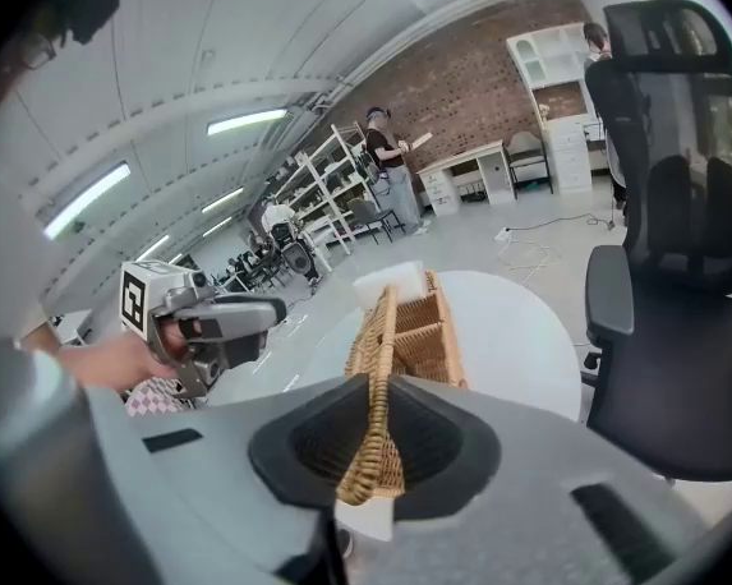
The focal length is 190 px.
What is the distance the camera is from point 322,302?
7.865ft

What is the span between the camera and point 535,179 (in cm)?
183.7

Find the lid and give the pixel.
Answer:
(383, 328)

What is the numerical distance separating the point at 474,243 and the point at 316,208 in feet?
11.78

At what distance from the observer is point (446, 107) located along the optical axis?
1.88m

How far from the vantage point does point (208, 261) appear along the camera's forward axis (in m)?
5.00

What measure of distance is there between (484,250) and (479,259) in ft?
0.46

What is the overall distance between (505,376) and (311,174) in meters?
4.95

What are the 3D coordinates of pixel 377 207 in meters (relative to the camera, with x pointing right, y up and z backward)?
(0.190, 1.488, -3.172)

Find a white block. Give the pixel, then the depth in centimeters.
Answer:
[395, 279], 26.4 centimeters

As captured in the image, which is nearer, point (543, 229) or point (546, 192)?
point (543, 229)

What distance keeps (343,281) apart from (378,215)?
1076 millimetres

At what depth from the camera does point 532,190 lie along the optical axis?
72.18 inches

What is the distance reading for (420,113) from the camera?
210.3 centimetres

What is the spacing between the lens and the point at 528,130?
1.50 meters

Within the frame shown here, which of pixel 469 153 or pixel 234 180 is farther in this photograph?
pixel 234 180

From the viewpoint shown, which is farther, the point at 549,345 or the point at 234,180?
the point at 234,180

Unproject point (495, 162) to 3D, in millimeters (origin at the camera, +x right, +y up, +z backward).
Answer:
(1731, 1741, -1942)

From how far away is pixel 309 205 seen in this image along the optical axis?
4.28m
